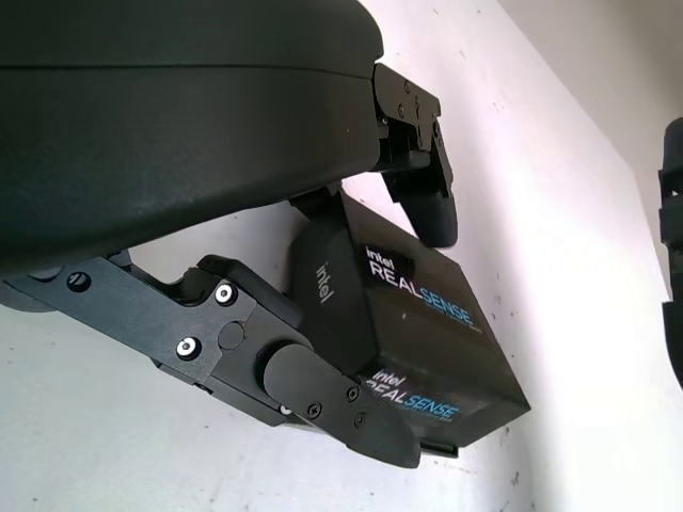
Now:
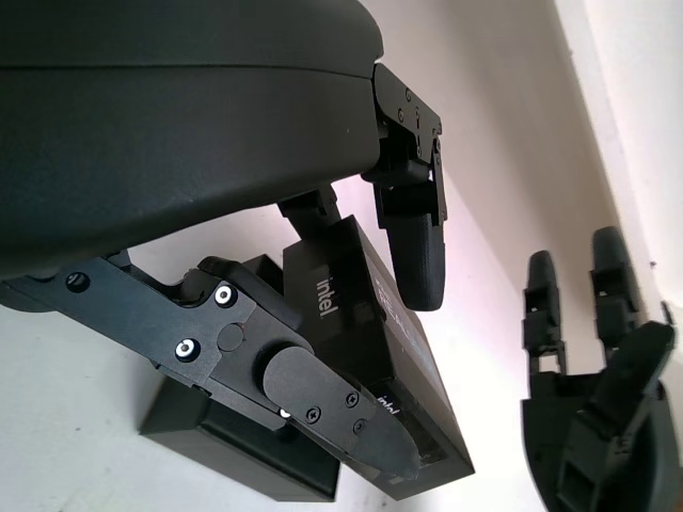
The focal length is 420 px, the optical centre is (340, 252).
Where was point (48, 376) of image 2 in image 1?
[170, 400]
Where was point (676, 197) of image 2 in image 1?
out of view
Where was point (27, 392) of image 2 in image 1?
[156, 418]
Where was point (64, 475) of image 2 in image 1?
[207, 480]
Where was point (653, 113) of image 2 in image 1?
out of view
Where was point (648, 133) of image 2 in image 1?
out of view
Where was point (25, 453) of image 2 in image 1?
[170, 469]
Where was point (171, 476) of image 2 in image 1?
[299, 461]
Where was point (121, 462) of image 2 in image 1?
[252, 459]
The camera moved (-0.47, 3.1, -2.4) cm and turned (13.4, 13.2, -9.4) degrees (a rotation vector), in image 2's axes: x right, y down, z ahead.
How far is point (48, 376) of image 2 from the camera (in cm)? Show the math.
Match in image 1: (170, 400)
Lens distortion: small
Without the rotation = (170, 400) rotated by (-13.4, -13.2, 9.4) degrees = (-28, 508)
Parallax in y = 508 - 376 = 132 px
Pixels from centre = 508 - 252 = 256 px
Depth = (focal length * move down - pixels from centre * move ahead) / parallax = (420 * 3.1 - 256 * (-2.4)) / 132 = (1302 - (-614.4)) / 132 = 1916.4 / 132 = 14.5 cm
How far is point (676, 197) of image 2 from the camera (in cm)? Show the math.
Match in image 1: out of view, so can't triangulate
Depth by eye ≈ 64.8 cm
